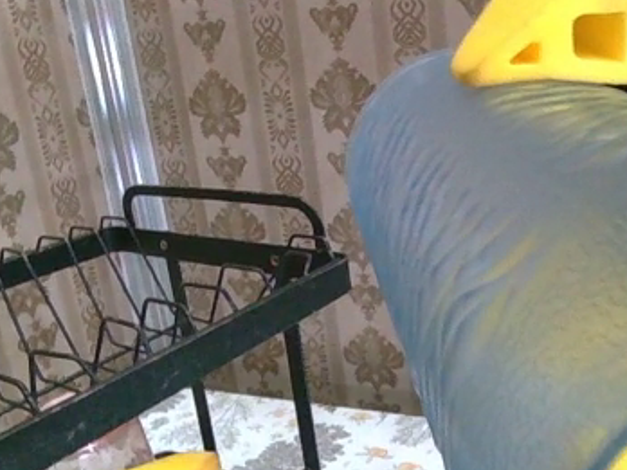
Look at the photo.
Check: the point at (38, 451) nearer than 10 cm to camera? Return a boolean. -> False
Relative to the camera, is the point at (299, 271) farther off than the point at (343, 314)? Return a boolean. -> False
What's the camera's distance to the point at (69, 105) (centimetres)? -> Somewhere near 73.2 cm.
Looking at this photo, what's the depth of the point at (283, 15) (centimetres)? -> I'd say 65.9 cm.
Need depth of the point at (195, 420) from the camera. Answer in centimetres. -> Close to 70.9 cm.
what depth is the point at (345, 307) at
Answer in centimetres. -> It's roughly 72.9 cm from the lens.
